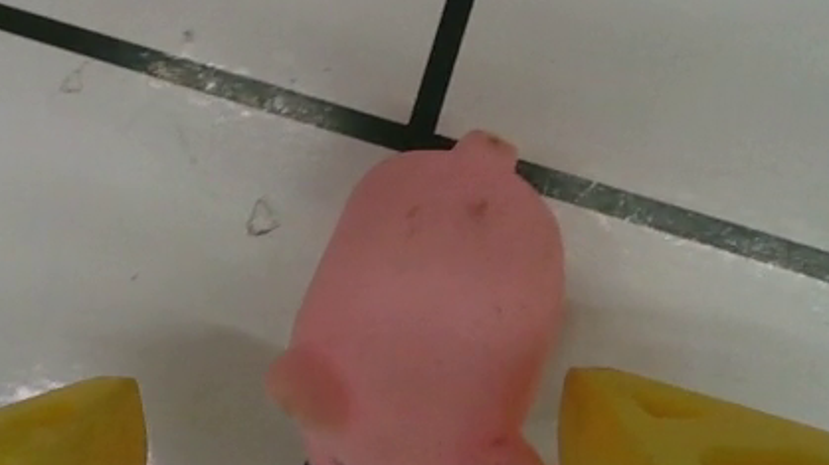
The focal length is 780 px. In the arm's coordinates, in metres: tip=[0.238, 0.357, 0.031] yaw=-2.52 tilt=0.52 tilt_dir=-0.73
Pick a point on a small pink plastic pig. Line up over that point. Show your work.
Small pink plastic pig: pixel (408, 367)
Where the gripper would land: (349, 415)
Offset right in the picture ≈ 0.007 m
Offset up in the picture ≈ 0.008 m
Picture right, in the arm's axes = (cos(yaw), sin(yaw)) = (cos(-2.52), sin(-2.52)) = (-0.813, -0.582)
Picture up, in the arm's axes = (-sin(yaw), cos(yaw)) = (0.582, -0.813)
Move = offset right * picture right + offset up * picture up = 0.007 * (-0.813, -0.582) + 0.008 * (0.582, -0.813) = (-0.001, -0.011) m
Goal = tip + move = (0.238, 0.357) + (-0.001, -0.011) = (0.237, 0.346) m
Distance to move = sqrt((-0.001)^2 + (-0.011)^2) = 0.011 m
Lined up before the move (within 0.02 m)? 0.011 < 0.02, so yes
